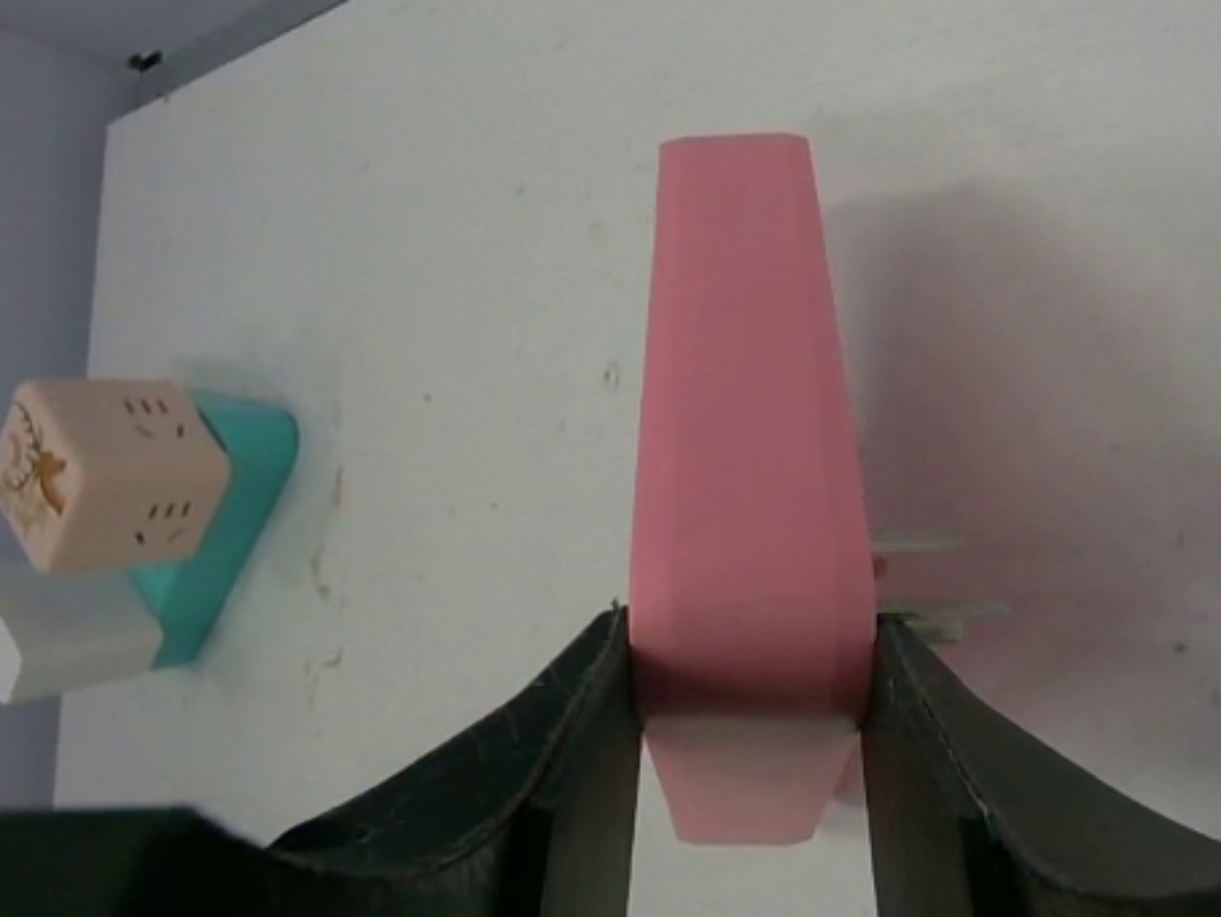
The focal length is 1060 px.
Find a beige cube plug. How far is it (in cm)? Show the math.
Pixel: (106, 469)
Opposite edges: (110, 380), (110, 568)
Size in the image = 568 − 380 = 188 px
Actual size ≈ 7.1 cm
Depth = focal length × actual size / size in the image = 1060 × 7.1 / 188 = 40.0 cm
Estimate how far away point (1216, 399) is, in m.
0.196
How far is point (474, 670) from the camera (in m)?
0.344
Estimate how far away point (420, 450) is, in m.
0.371
